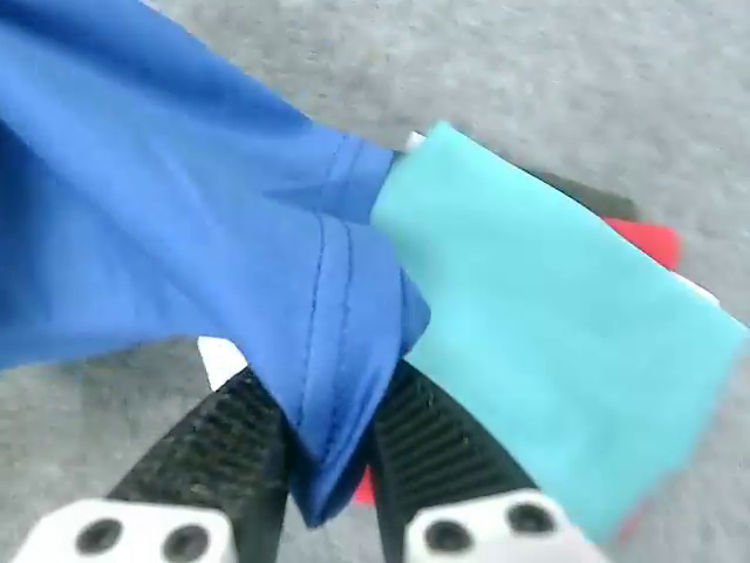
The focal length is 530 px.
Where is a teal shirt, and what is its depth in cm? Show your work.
Position in the image: (551, 352)
Edges: (393, 169), (689, 453)
Span in pixels = √((689 - 393)² + (453 - 169)²) = 410 px
Real span ≈ 17.4 cm
Distance from the camera = focal length × real span / span in pixels = 530 × 17.4 / 410 = 22.5 cm
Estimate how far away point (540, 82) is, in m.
0.31
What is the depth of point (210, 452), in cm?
9.1
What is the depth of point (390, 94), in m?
0.30
